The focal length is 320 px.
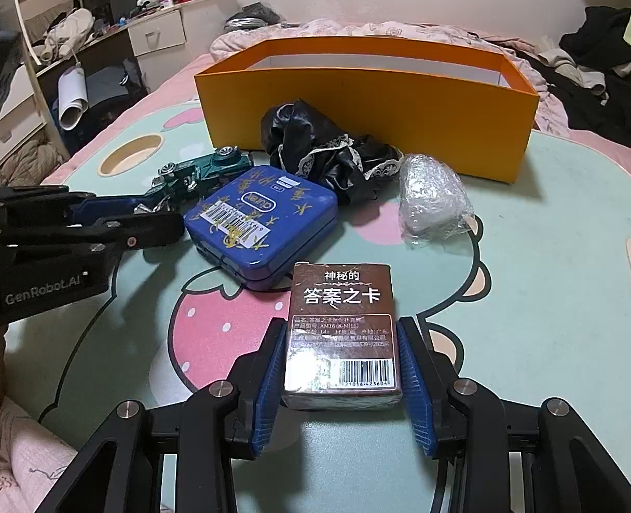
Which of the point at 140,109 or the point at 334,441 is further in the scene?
the point at 140,109

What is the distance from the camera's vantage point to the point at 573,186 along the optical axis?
0.18 m

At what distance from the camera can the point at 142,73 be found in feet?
3.95

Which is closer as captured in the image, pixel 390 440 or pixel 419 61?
pixel 390 440

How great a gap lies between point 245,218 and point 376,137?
0.330 feet

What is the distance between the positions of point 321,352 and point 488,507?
2.86 inches

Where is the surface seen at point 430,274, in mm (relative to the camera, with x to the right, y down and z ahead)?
(55, 9, 147)

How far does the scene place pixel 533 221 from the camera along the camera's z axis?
161 millimetres

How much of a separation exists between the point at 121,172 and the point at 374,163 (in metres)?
0.25

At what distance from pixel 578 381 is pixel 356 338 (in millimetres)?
104

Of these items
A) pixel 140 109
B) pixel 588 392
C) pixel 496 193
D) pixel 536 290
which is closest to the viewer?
pixel 588 392

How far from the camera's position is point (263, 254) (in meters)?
0.14

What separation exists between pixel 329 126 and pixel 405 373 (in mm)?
139

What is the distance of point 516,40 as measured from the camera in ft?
2.87

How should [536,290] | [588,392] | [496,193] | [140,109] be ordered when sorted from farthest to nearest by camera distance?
[140,109] > [496,193] > [536,290] > [588,392]

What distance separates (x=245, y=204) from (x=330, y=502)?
140mm

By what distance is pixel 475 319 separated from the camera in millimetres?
128

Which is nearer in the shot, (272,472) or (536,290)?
(272,472)

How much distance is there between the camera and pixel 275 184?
0.559 feet

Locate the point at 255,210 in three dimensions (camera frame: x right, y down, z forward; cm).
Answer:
(-3.0, -2.3, 15.8)

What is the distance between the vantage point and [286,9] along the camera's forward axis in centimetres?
110.0

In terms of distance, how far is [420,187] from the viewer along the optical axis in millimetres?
154

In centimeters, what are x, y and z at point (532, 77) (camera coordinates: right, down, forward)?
(62.9, -53.0, 67.5)
